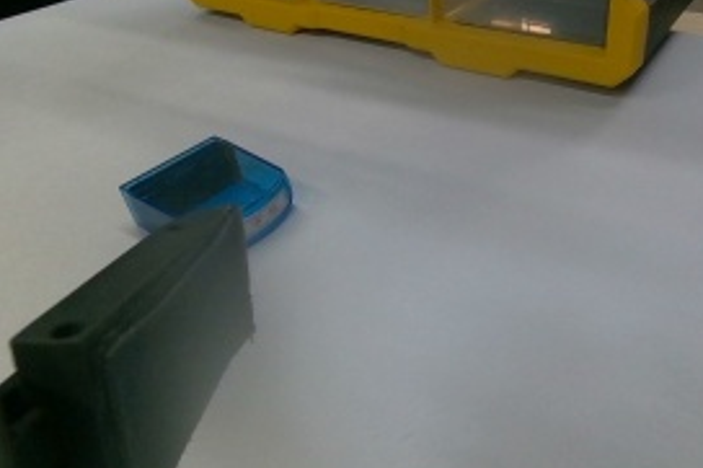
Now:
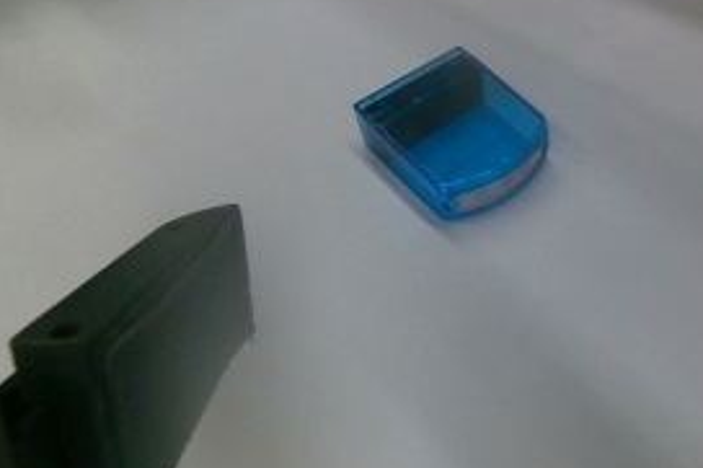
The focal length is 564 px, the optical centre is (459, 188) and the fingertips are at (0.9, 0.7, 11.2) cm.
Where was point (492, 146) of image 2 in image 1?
[243, 202]
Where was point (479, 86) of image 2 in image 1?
[231, 160]
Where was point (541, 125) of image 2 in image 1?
[280, 176]
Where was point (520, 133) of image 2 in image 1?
[264, 183]
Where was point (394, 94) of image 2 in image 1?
[157, 174]
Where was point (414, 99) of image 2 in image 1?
[175, 176]
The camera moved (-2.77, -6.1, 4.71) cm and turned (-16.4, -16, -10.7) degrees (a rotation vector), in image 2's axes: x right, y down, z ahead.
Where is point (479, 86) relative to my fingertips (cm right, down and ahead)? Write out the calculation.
Same point in image 1: (231, 160)
Lens distortion: small
With the camera's turn undone = (231, 160) rotated by (16.4, 16, 10.7) degrees = (415, -29)
Disparity in y = -29 − 86 = -115 px
Pixels from centre = -29 − 188 = -217 px
Depth = (focal length × move down − pixels from centre × move ahead) ÷ disparity = (564 × (-6.1) − (-217) × 4.71) ÷ (-115) = (-3440.4 − (-1022.07)) ÷ (-115) = -2418.33 ÷ (-115) = 21.0 cm
Right of the camera = (x − centre x) × depth ÷ focal length = (479 − 459) × 21.0 ÷ 564 = 0.7 cm
Down from the camera = (y − centre y) × depth ÷ focal length = (86 − 188) × 21.0 ÷ 564 = -3.8 cm
From the fingertips = (right, down, depth) − fingertips = (0.7, -3.8, 21.0) − (0.9, 0.7, 11.2) = (-0.2, -4.5, 9.8) cm
Would closing now pinch that exact spot? no
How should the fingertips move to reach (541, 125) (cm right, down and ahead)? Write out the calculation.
Same point in image 1: (280, 176)
Lens distortion: small
With the camera's turn undone = (280, 176) rotated by (16.4, 16, 10.7) degrees = (459, -6)
Disparity in y = -6 − 125 = -131 px
Pixels from centre = -6 − 188 = -194 px
Depth = (focal length × move down − pixels from centre × move ahead) ÷ disparity = (564 × (-6.1) − (-194) × 4.71) ÷ (-131) = (-3440.4 − (-913.74)) ÷ (-131) = -2526.66 ÷ (-131) = 19.3 cm
Right of the camera = (x − centre x) × depth ÷ focal length = (541 − 459) × 19.3 ÷ 564 = 2.8 cm
Down from the camera = (y − centre y) × depth ÷ focal length = (125 − 188) × 19.3 ÷ 564 = -2.2 cm
From the fingertips = (right, down, depth) − fingertips = (2.8, -2.2, 19.3) − (0.9, 0.7, 11.2) = (1.9, -2.9, 8.1) cm
Would closing now pinch that exact spot? no
